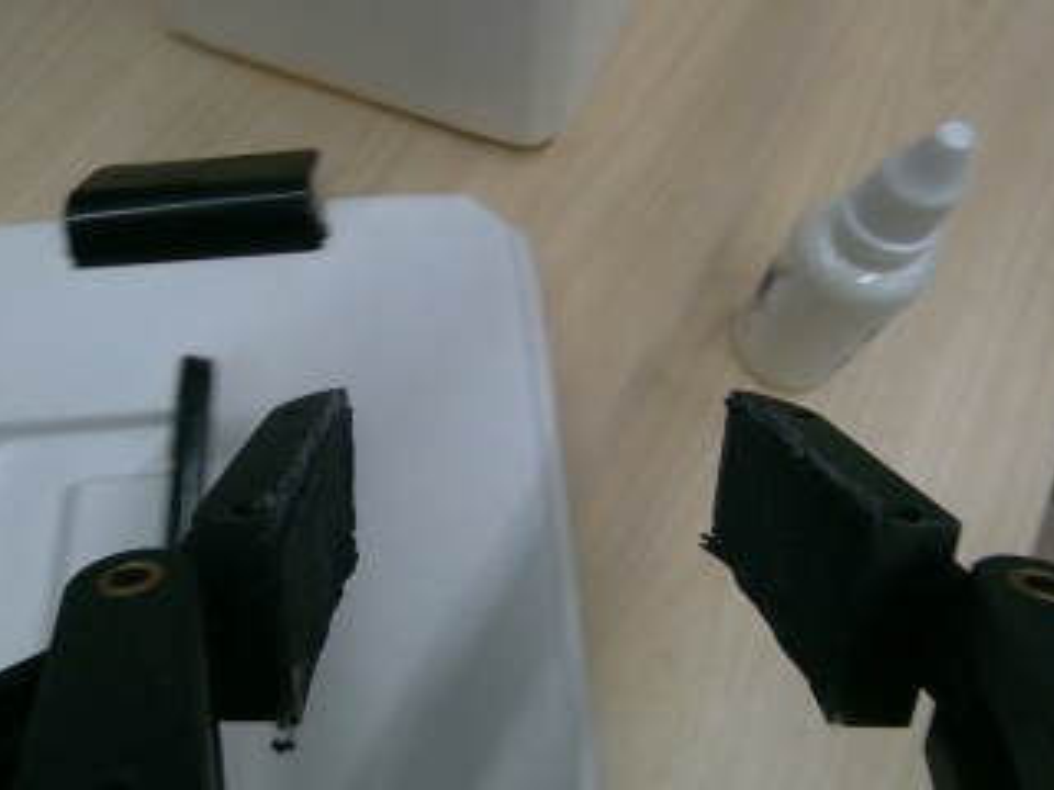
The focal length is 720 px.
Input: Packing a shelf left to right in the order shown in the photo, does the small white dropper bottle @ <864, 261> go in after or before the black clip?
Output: After
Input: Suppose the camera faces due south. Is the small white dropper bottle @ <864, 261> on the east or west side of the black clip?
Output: West
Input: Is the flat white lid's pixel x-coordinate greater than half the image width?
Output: No
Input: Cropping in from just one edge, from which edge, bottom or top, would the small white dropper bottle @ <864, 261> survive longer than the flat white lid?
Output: Bottom
